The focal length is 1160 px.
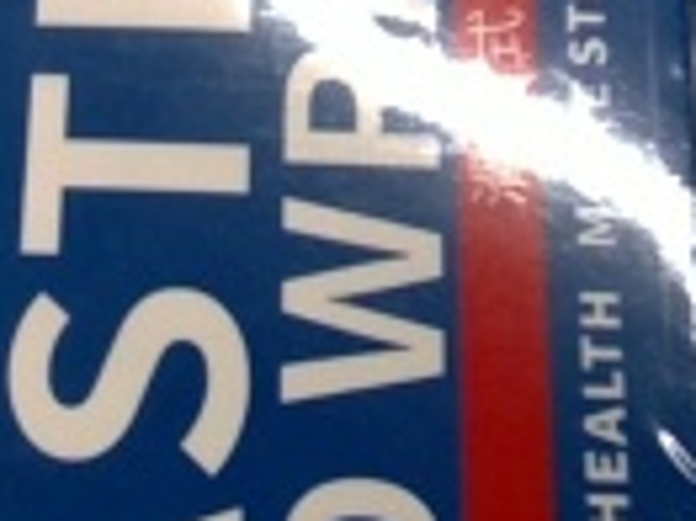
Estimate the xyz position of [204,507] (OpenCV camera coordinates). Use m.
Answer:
(-0.009, 0.016, 0.073)

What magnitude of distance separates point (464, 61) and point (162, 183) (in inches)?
0.85

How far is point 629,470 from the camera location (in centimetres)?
7.6

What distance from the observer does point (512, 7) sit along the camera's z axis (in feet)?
0.26

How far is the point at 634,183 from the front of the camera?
81 mm

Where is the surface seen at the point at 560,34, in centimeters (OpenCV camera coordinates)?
(1.4, -1.5, 8.0)

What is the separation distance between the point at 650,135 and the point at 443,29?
0.01 metres

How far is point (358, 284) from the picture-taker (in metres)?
0.08

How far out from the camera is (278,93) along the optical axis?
3.04 inches

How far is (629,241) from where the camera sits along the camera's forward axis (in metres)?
0.08

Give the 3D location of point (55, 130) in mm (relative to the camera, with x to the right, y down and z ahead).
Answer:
(-19, -9, 75)

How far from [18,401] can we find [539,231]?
3.6 centimetres

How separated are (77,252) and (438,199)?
0.02 meters

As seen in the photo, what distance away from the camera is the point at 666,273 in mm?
80

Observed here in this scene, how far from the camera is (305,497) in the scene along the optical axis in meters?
0.07

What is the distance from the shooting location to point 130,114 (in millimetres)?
76

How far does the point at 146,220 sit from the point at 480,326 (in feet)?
0.07
